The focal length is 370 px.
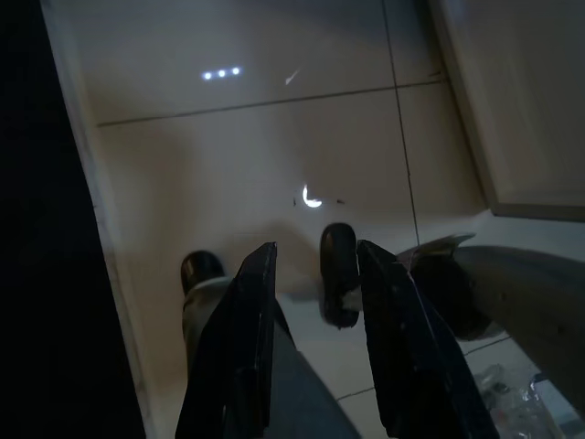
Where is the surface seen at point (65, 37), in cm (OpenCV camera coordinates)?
(-35.8, -27.8, 57.6)

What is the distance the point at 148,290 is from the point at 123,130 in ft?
0.879

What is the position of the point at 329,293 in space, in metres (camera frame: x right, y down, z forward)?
(0.061, 0.138, 0.683)

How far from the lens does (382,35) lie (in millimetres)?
720

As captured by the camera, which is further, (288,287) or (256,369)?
(288,287)

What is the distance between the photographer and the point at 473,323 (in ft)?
1.099

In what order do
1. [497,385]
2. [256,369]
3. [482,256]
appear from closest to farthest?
[256,369]
[482,256]
[497,385]

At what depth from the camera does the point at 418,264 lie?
387 mm

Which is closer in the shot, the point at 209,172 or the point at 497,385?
the point at 209,172

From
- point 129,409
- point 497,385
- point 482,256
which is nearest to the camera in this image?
point 482,256

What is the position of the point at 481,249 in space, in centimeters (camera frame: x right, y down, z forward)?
(16.7, 2.8, 33.5)

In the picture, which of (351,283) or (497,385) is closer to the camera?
(351,283)

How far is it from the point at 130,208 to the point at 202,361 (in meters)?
0.601

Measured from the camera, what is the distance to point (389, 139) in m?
0.738

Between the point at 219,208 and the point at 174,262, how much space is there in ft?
0.391

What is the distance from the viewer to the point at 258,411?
7.2cm

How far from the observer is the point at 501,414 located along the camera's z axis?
84.5 centimetres

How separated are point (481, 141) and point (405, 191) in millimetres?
165

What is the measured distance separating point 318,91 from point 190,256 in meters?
0.379

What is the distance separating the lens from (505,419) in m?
0.847

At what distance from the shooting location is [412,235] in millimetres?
768

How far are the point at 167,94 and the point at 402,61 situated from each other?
1.478ft

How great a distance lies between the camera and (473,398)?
0.210 feet
